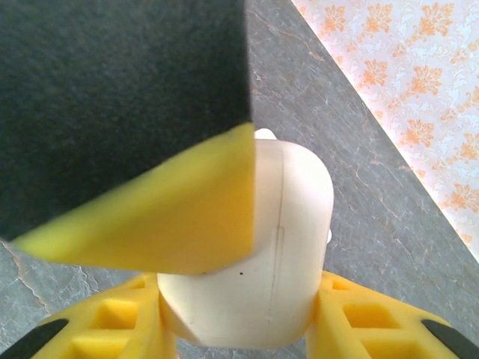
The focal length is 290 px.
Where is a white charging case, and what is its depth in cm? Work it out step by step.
Position in the image: (253, 304)
Edge pixels: (201, 345), (327, 171)
Span in pixels = sqrt((327 - 201)^2 + (345 - 171)^2) = 215 px
Actual span ≈ 5.7 cm
Depth = focal length * actual span / span in pixels = 290 * 5.7 / 215 = 7.7 cm
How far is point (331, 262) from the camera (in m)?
0.385
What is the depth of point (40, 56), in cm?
3.2
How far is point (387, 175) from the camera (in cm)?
51.2
